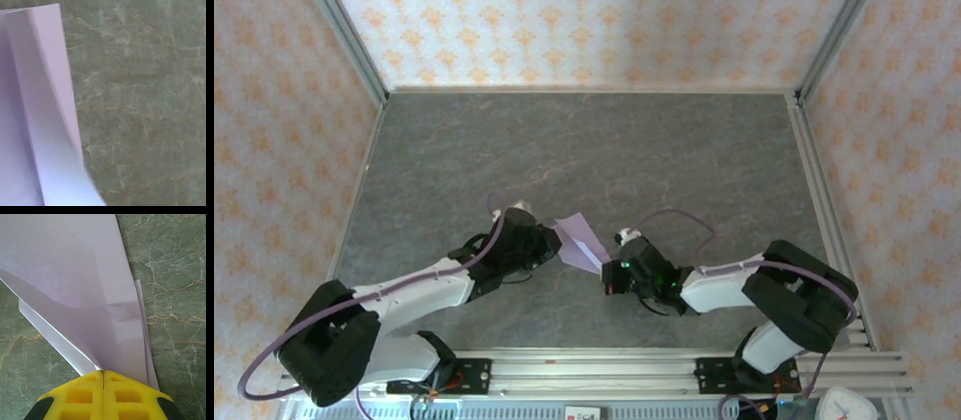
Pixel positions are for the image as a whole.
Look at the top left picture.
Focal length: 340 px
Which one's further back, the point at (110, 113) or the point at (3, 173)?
the point at (110, 113)

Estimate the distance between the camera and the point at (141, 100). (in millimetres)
270 millimeters

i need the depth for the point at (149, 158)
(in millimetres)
280 millimeters

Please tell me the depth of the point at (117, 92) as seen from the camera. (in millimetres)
245 millimeters

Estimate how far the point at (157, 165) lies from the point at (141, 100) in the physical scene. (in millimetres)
60 millimeters

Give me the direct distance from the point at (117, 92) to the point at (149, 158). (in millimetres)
68 millimeters

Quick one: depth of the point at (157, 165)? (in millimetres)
291 millimeters

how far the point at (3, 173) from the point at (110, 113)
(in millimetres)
98 millimeters

